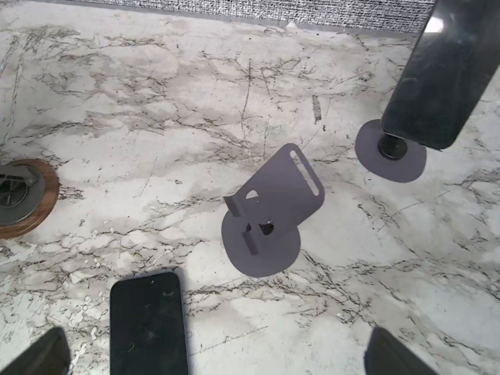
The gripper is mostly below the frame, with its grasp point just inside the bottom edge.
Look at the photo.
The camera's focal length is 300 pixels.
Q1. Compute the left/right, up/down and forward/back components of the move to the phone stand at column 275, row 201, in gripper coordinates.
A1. right by 4.6cm, then down by 5.0cm, then forward by 16.7cm

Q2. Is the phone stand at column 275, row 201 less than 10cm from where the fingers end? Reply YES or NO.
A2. NO

